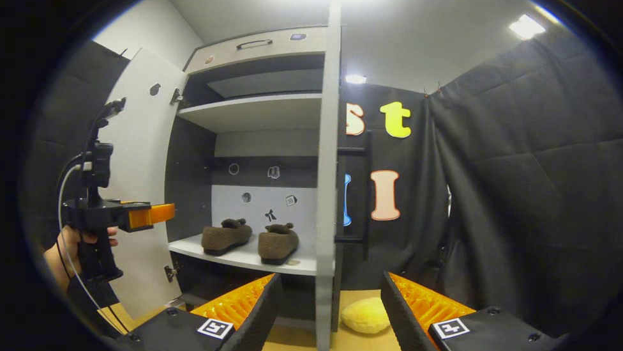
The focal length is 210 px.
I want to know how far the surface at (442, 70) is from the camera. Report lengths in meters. Looks like 1.088 m.
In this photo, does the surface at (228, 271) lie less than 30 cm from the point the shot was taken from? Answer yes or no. no
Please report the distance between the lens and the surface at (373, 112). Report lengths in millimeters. Somewhere near 1179 mm.
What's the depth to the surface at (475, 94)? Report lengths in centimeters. Approximately 71.9 cm.
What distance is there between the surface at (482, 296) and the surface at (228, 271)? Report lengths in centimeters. I get 108.2 cm.
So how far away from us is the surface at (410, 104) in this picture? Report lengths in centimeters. It's 118.7 cm away.
